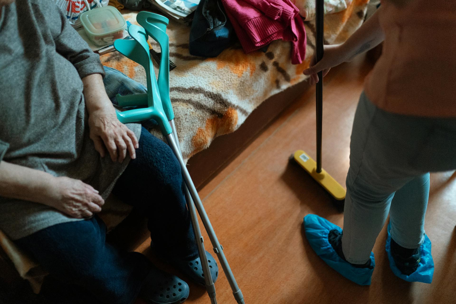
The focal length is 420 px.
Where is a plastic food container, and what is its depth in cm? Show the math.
Position in the image: (103, 25)
Edges: (80, 20), (126, 28)
Size in pixels = √((126 - 80)² + (28 - 20)²) = 47 px
Physical size ≈ 16.1 cm
Distance from the camera = focal length · physical size / size in pixels = 420 · 16.1 / 47 = 143.9 cm
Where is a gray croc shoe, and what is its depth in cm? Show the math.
Position in the image: (197, 268)
Edges: (168, 261), (218, 271)
Size in pixels = √((218 - 168)² + (271 - 261)²) = 51 px
Physical size ≈ 15.6 cm
Distance from the camera = focal length · physical size / size in pixels = 420 · 15.6 / 51 = 128.5 cm
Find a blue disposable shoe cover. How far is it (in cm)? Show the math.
Position in the image: (329, 252)
Edges: (304, 218), (367, 284)
Size in pixels = √((367 - 304)² + (284 - 218)²) = 91 px
Physical size ≈ 29.3 cm
Distance from the camera = focal length · physical size / size in pixels = 420 · 29.3 / 91 = 135.2 cm
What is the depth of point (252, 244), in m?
1.42
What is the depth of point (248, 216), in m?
1.48
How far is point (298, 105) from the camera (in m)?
1.82
